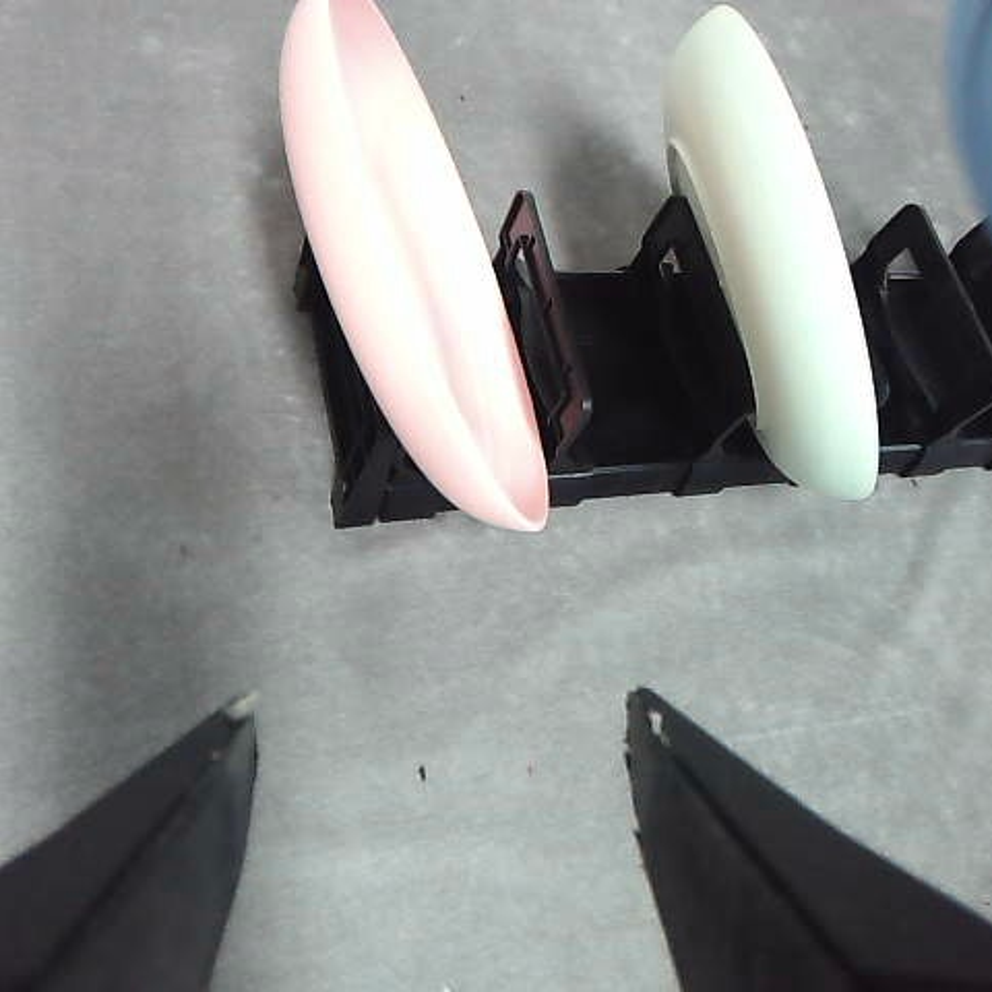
**Question:** Left or right: where is the black rack at (631, 356) relative to the jaws?
**Answer:** right

**Question:** Say how far the tool tip is from the pink plate at (342, 149).
**Answer:** approx. 18.5 cm

**Question:** How far in front of the end effector tip, along its axis, is the black rack at (631, 356)?
**Answer:** approx. 33.9 cm

